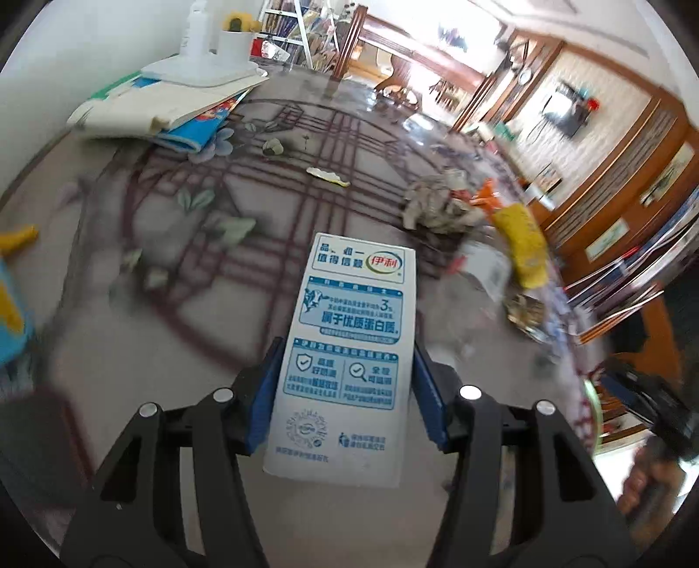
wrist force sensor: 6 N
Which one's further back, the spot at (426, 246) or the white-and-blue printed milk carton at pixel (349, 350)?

The spot at (426, 246) is deeper.

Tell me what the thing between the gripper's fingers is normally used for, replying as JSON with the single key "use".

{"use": "holding a drink such as milk"}

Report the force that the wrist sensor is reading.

The wrist force sensor reads 6 N.

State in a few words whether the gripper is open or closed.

Open, around an object

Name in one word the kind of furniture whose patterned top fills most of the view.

Table

